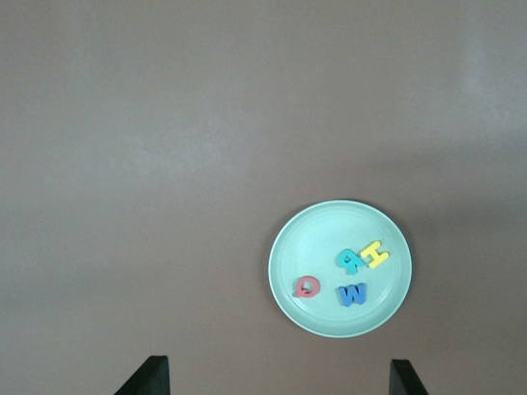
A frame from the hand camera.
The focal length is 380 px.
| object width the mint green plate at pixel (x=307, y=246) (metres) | 0.20 |
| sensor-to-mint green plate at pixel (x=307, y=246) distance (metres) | 0.54 |
